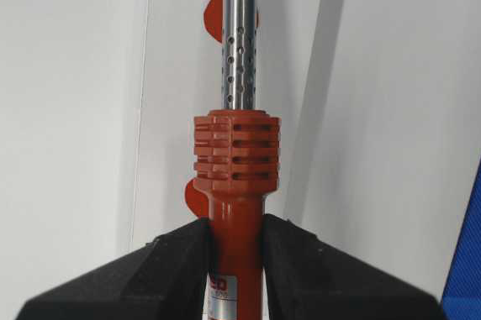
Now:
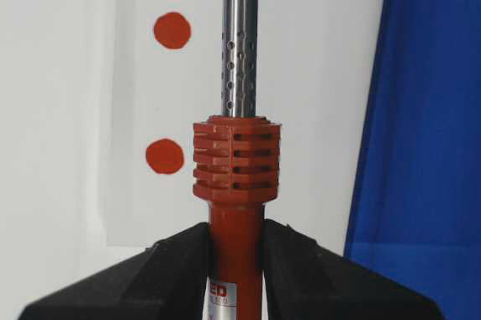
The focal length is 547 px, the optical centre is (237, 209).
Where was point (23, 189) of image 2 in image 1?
[20, 228]
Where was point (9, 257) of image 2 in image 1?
[1, 314]
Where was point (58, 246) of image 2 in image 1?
hidden
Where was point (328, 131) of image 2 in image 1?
[434, 160]
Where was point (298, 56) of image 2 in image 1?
[404, 57]
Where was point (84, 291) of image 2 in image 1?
on the gripper
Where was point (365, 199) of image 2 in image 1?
[472, 249]
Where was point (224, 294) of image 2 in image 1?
moved
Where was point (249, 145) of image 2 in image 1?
moved
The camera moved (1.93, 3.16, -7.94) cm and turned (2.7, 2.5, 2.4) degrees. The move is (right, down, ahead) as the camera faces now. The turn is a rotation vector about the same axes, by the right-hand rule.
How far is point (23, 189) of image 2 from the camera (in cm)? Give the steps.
In image 1: (20, 228)
Lens distortion: small
Corrected for the turn = (20, 228) rotated by (-2.7, -2.5, -2.4) degrees = (-7, 264)
Disparity in y = 264 - 189 = 75 px
Pixels from centre = 264 - 209 = 55 px
Depth = (focal length * move down - pixels from centre * move ahead) / disparity = (547 * 3.16 - 55 * (-7.94)) / 75 = (1728.52 - (-436.7)) / 75 = 2165.22 / 75 = 28.9 cm
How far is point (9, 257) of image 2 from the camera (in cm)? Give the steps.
In image 1: (1, 314)
Lens distortion: small
Corrected for the turn = (1, 314) rotated by (-2.7, -2.5, -2.4) degrees = (-25, 354)
Disparity in y = 354 - 257 = 97 px
Pixels from centre = 354 - 209 = 145 px
Depth = (focal length * move down - pixels from centre * move ahead) / disparity = (547 * 3.16 - 145 * (-7.94)) / 97 = (1728.52 - (-1151.3)) / 97 = 2879.82 / 97 = 29.7 cm
